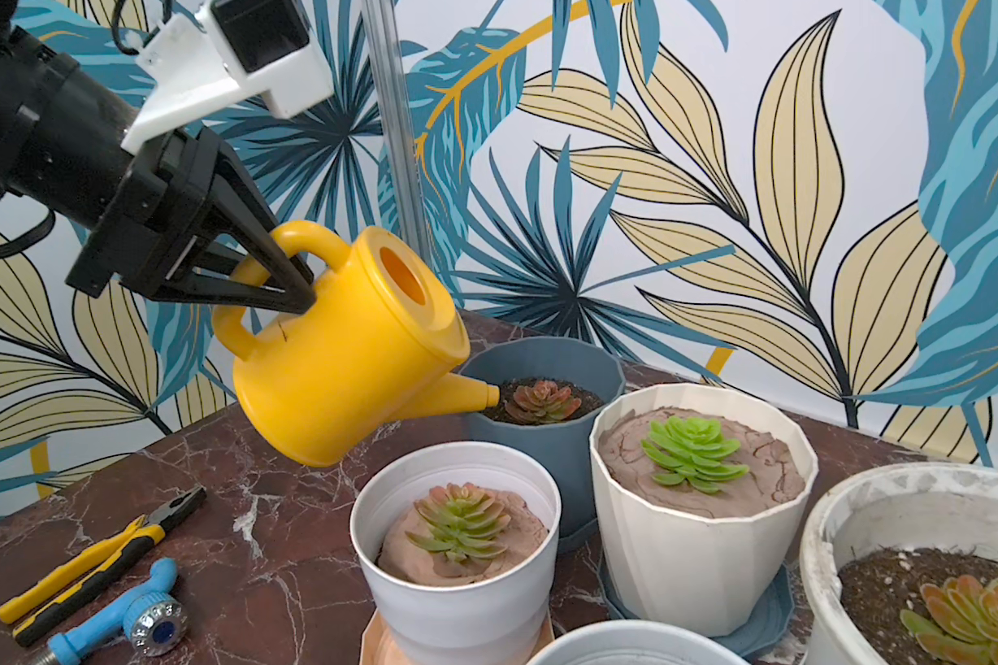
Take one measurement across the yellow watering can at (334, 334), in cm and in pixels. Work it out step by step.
True size ~ 14.0 cm
Endpoints: (233, 372), (447, 293)
Apparent size = sqrt((447 - 233)**2 + (372 - 293)**2) = 228 px
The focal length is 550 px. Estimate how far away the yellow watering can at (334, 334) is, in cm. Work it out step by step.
Distance = focal length * true size / apparent size = 550 * 14.0 / 228 = 33.8 cm
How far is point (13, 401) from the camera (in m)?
0.61
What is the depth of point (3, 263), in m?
0.57
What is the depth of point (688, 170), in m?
0.59
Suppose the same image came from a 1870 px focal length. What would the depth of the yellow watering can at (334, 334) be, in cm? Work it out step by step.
Distance = focal length * true size / apparent size = 1870 * 14.0 / 228 = 114.8 cm
